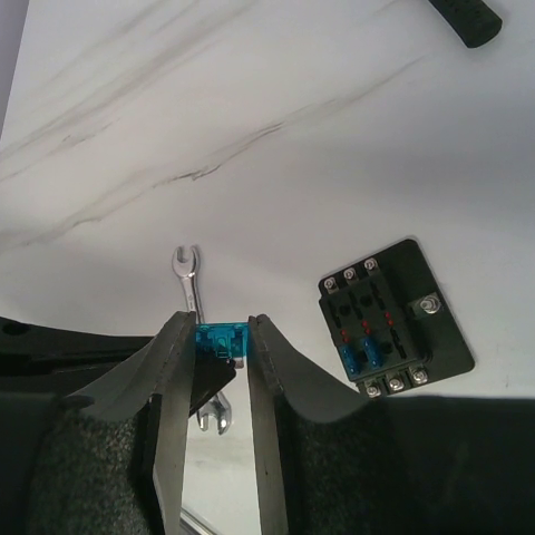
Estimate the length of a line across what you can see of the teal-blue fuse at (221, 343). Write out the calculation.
Physical size ~ 1.2 cm
Endpoints: (221, 323), (221, 358)
Apparent size = 358 - 323 = 35 px
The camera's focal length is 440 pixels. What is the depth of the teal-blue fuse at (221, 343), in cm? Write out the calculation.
Distance from the camera = focal length * physical size / apparent size = 440 * 1.2 / 35 = 15.1 cm
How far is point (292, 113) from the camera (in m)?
0.33
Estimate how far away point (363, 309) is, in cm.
26.9
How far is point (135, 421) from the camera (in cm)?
5.8
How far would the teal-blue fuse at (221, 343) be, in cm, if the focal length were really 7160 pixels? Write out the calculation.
Distance from the camera = focal length * physical size / apparent size = 7160 * 1.2 / 35 = 245.5 cm
